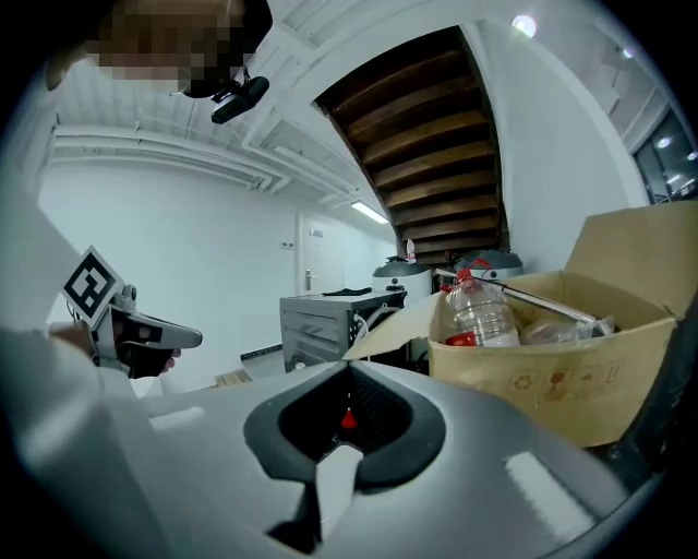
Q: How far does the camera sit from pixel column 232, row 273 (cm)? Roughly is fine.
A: Pixel column 232, row 273 sits about 172 cm away.
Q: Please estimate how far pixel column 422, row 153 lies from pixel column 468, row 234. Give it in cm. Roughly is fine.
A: It comes to 117 cm.
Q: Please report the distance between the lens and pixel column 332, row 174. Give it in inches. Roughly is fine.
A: I'd say 77 in.
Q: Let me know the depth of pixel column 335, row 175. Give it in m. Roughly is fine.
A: Looks like 1.98 m.
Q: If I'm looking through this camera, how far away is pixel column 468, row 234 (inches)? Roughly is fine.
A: Maybe 71 in.
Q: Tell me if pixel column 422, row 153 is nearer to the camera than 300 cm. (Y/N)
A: Y.
